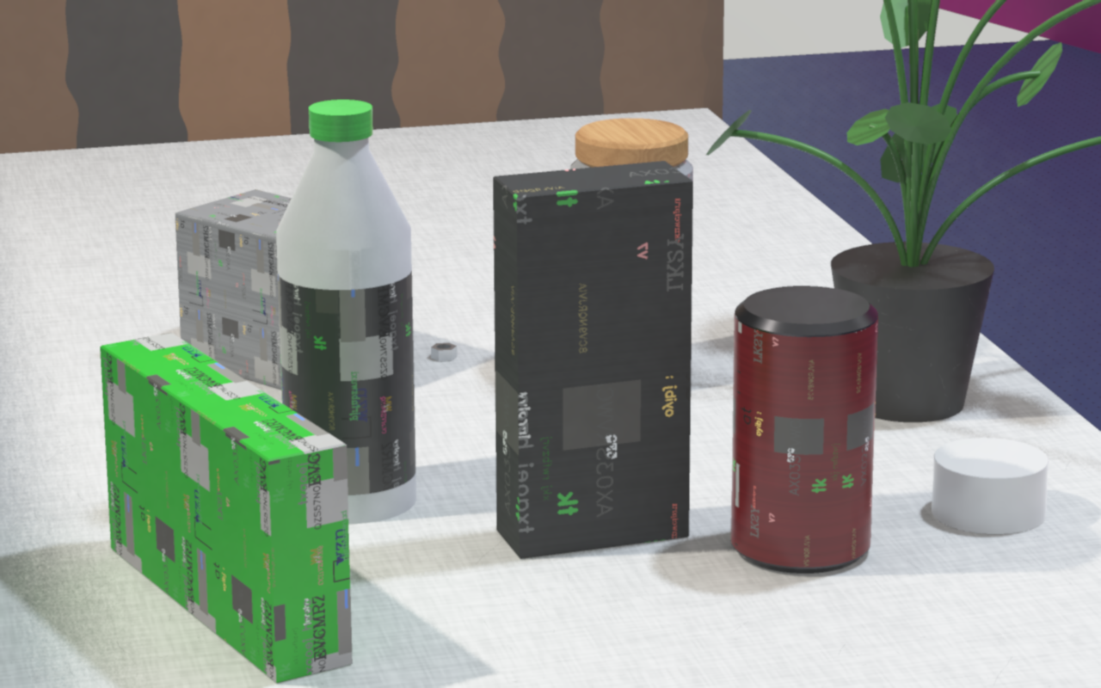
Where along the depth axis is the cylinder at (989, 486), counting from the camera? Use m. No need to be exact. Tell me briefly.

Estimated at 1.4 meters.

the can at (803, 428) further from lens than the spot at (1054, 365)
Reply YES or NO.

NO

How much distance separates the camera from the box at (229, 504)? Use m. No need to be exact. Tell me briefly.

I'd estimate 1.3 meters.

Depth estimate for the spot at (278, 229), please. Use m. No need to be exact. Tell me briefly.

I'd say 1.4 meters.

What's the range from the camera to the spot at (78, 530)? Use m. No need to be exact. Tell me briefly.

It's 1.4 meters away.

